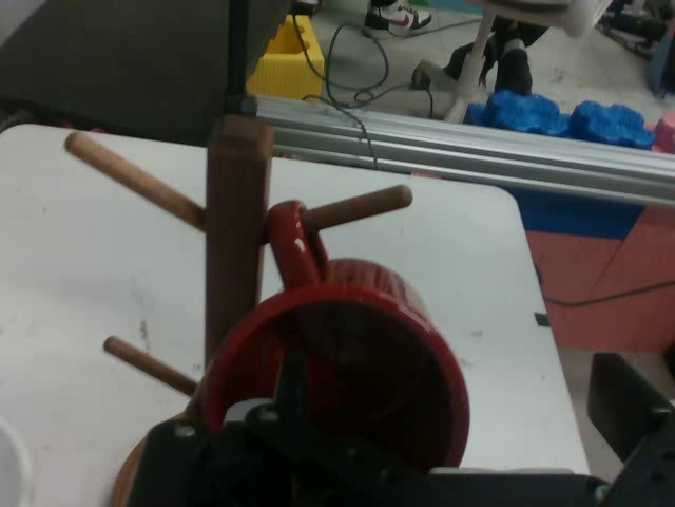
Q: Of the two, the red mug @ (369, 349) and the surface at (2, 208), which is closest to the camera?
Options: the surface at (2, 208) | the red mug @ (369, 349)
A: the red mug @ (369, 349)
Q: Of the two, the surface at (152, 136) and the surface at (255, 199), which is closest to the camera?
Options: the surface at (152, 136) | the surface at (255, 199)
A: the surface at (255, 199)
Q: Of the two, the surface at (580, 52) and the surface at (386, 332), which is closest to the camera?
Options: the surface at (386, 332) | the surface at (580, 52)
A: the surface at (386, 332)
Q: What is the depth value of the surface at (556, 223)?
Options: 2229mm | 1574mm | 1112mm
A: 1112mm
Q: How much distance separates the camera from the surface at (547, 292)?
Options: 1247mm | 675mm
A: 1247mm
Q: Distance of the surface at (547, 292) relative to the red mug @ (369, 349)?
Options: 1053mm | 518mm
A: 1053mm
